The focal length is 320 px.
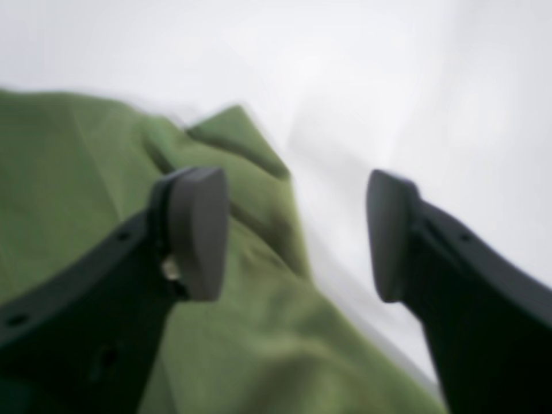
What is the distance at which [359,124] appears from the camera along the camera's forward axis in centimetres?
18.9

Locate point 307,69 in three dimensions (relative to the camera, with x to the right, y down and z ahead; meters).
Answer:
(0.021, -0.088, 0.202)

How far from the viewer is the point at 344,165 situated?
18.9 cm

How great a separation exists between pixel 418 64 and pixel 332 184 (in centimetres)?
8.8

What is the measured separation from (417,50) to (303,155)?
9.2 centimetres

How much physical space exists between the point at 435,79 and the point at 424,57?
0.016 metres

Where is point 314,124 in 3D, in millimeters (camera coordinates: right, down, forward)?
(25, -52, 197)

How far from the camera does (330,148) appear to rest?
0.193m

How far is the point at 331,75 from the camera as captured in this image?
197mm

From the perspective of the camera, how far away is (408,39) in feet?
0.612

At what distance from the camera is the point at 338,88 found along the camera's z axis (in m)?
0.195

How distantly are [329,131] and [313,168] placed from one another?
25mm

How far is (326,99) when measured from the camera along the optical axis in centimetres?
19.7

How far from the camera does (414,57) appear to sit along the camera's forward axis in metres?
0.184

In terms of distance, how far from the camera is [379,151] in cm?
18.4

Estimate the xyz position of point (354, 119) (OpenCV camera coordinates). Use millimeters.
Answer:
(48, -54, 191)
